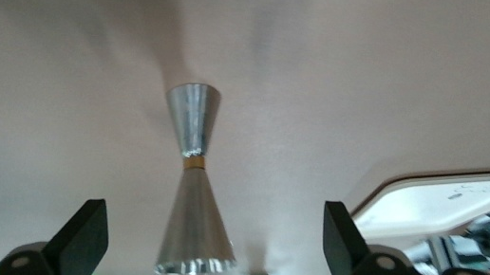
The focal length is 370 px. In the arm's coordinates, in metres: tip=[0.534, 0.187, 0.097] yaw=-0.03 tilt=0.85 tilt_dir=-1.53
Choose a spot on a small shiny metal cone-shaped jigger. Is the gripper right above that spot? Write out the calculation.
Small shiny metal cone-shaped jigger: pixel (196, 246)
Spot straight below the gripper: (206, 50)
Offset right in the picture ≈ -0.013 m
Offset up in the picture ≈ -0.043 m
Picture right, in the arm's axes = (cos(yaw), sin(yaw)) = (cos(-0.03), sin(-0.03)) = (1.000, -0.030)
Picture up, in the arm's axes = (-sin(yaw), cos(yaw)) = (0.030, 1.000)
Move = offset right * picture right + offset up * picture up = -0.013 * (1.000, -0.030) + (-0.043) * (0.030, 1.000) = (-0.014, -0.043) m
Goal = tip + move = (0.534, 0.187) + (-0.014, -0.043) = (0.520, 0.144) m
Length of the move = sqrt((-0.014)^2 + (-0.043)^2) = 0.045 m
Lined up (within 0.02 m)? 0.045 >= 0.02, so no
